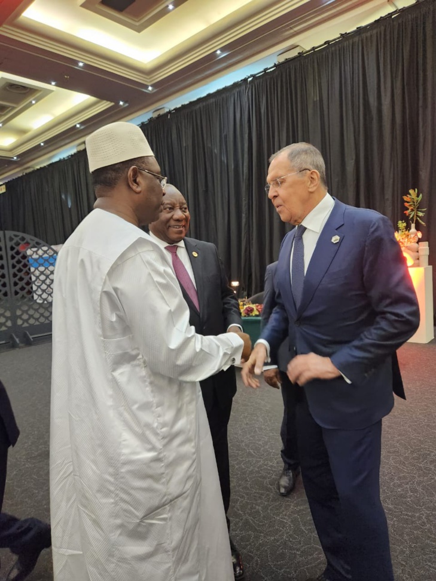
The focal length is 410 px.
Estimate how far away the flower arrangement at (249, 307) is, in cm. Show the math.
Endpoints: (239, 307), (262, 307)
Actual size: about 23.2 cm
Size in the image = 262 - 239 = 23 px
Depth = focal length * actual size / size in the image = 410 * 23.2 / 23 = 413.6 cm
